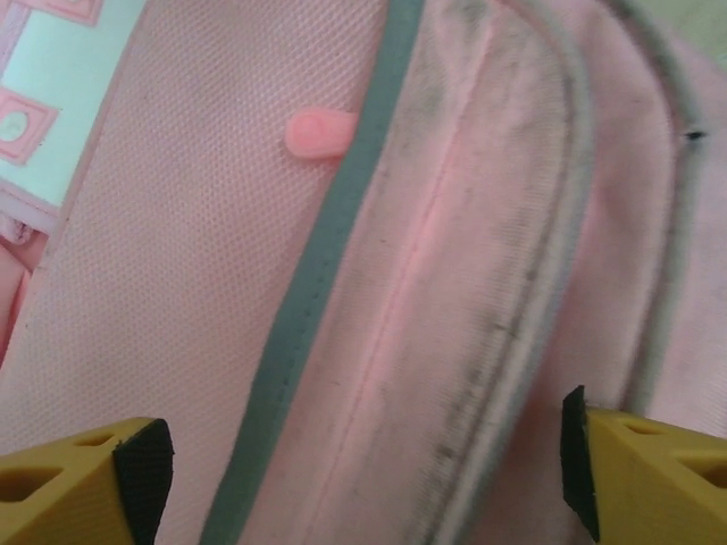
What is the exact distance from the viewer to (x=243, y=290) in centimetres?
11.9

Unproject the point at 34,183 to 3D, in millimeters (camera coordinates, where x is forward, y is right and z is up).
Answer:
(156, -116, 31)

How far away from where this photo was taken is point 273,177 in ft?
0.391

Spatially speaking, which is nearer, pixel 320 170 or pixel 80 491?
pixel 80 491

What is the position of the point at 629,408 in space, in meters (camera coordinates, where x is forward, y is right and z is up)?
(0.093, 0.058, -0.029)

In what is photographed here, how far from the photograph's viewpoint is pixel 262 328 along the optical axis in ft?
0.389

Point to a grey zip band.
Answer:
[302,307]

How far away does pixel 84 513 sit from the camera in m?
0.066

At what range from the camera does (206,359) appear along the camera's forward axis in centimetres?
12.0

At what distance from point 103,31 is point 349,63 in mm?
103

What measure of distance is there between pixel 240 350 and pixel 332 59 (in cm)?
8.1

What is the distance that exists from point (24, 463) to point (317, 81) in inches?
4.10

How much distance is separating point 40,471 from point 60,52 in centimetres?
15.7

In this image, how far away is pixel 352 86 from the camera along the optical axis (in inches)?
4.56

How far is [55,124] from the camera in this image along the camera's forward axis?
158mm

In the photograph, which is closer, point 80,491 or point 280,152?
point 80,491

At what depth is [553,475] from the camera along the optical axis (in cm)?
9.8

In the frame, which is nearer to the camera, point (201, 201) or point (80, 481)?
point (80, 481)
